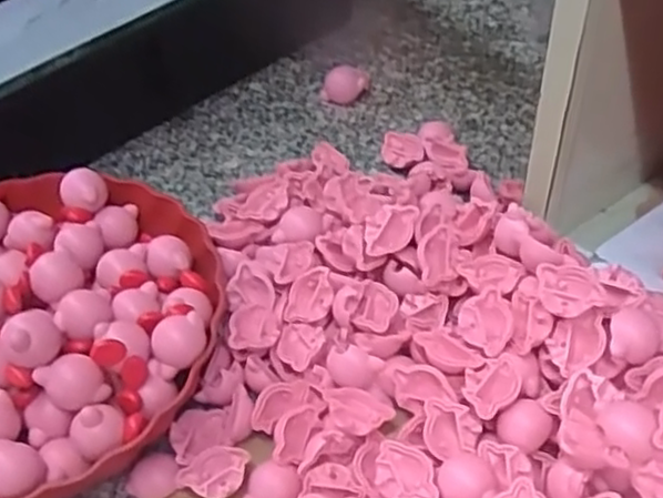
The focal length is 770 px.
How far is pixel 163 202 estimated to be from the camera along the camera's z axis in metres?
0.496

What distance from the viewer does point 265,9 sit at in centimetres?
65.5

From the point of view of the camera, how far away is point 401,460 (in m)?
0.374

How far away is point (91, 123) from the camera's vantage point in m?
0.583

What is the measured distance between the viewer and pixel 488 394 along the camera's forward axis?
383 mm

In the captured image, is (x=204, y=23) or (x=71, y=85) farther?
(x=204, y=23)

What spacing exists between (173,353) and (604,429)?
0.717ft

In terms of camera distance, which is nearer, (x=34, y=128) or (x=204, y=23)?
(x=34, y=128)

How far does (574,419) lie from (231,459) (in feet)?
0.565

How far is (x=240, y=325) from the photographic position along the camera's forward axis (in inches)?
17.04

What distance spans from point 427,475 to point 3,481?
0.206 meters

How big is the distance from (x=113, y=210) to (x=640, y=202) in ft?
1.119

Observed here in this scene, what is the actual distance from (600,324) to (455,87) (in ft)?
1.005

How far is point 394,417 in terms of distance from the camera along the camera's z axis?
1.310 ft

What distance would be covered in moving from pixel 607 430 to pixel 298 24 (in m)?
0.461

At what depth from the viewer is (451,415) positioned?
0.385 meters

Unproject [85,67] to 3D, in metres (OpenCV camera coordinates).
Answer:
(-0.169, -0.122, 0.550)

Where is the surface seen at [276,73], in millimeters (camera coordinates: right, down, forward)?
(-46, -143, 668)

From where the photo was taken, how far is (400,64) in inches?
26.16

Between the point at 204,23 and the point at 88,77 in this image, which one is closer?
the point at 88,77

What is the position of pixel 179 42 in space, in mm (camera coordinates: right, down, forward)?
(-116, -153, 610)
